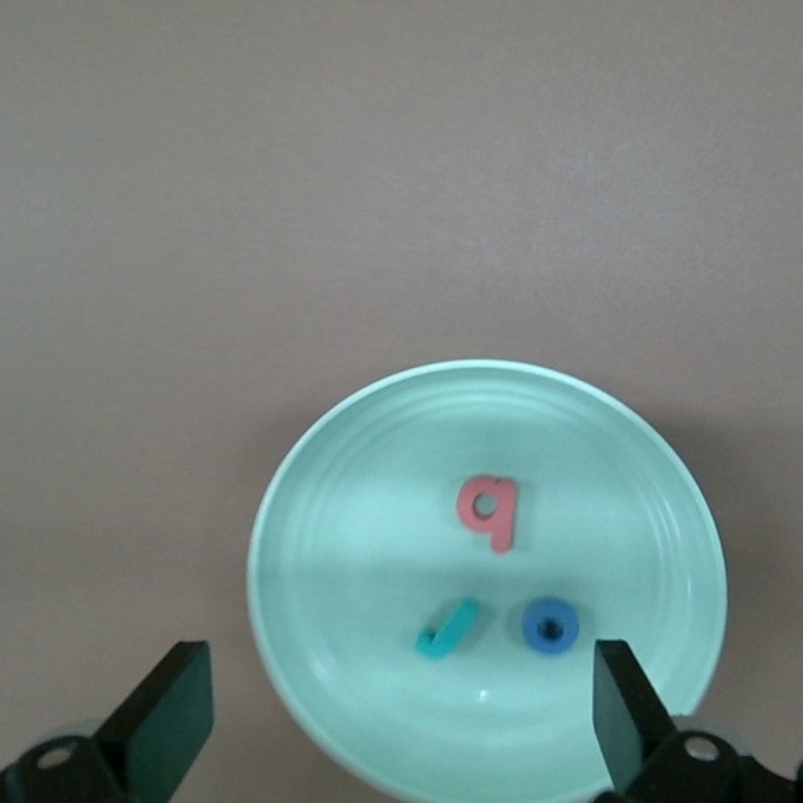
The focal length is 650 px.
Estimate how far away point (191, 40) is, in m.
0.276
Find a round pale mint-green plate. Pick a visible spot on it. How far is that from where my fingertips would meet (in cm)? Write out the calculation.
Where the fingertips would meet: at (404, 653), depth: about 16.4 cm
Round pale mint-green plate: at (363, 552), depth: about 29.1 cm
Forward = object depth - fingertip depth = 29.1 - 16.4 = 12.7 cm
Right of the fingertips: about -2.6 cm
Down from the fingertips: about 0.2 cm
Straight-line distance = sqrt(forward^2 + right^2 + down^2) = sqrt(12.7^2 + (-2.6)^2 + 0.2^2) = 13.0 cm
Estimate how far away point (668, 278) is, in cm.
26.6
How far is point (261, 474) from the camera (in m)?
0.299
